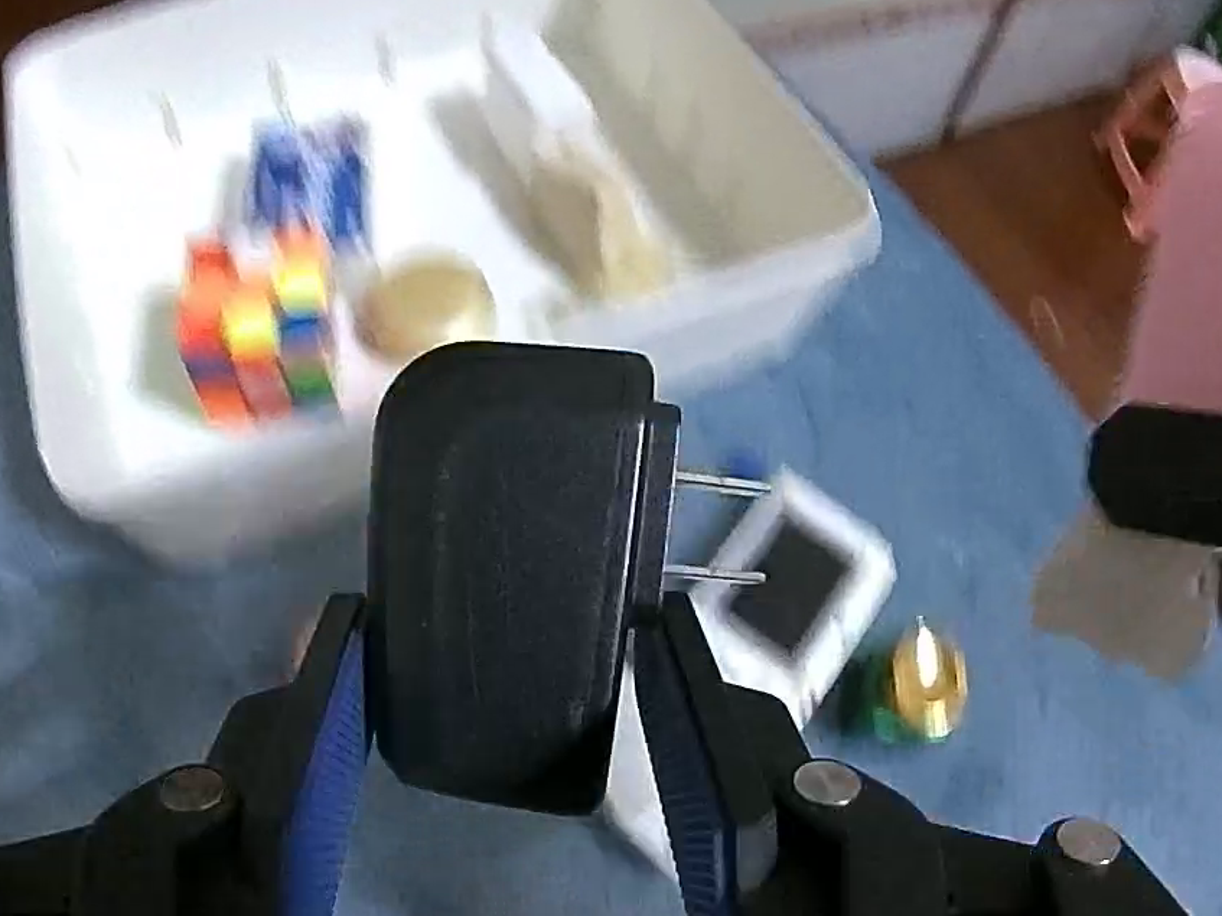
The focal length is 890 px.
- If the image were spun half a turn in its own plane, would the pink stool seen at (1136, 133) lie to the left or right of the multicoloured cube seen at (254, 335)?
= left
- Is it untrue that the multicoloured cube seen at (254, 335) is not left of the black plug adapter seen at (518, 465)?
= yes
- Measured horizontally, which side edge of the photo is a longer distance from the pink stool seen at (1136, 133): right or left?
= left
